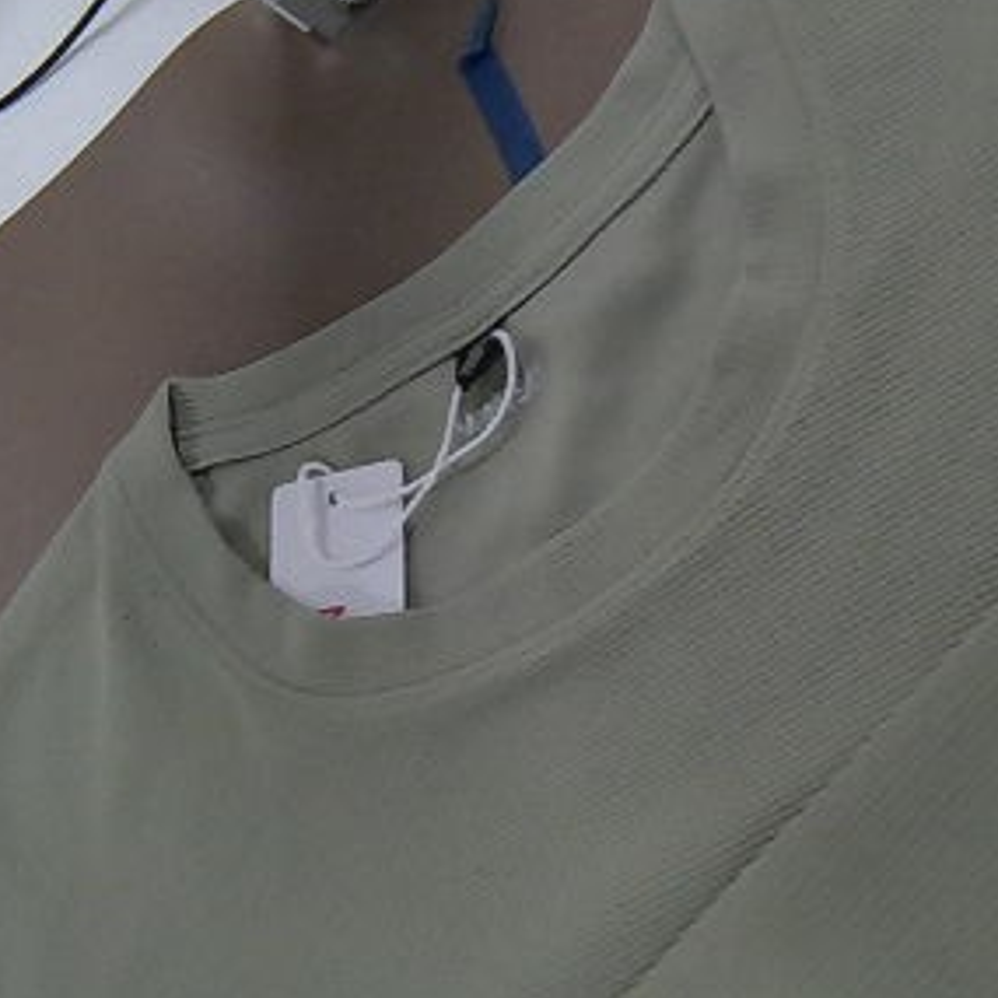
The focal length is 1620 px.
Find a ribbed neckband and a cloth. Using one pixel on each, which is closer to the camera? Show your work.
Ribbed neckband: pixel (705, 61), depth ≈ 35.1 cm
Cloth: pixel (929, 943), depth ≈ 30.5 cm
Depths: 30.5 < 35.1
Closer to the camera: cloth
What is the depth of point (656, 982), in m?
0.33
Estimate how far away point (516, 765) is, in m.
0.36
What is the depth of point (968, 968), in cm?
30.1
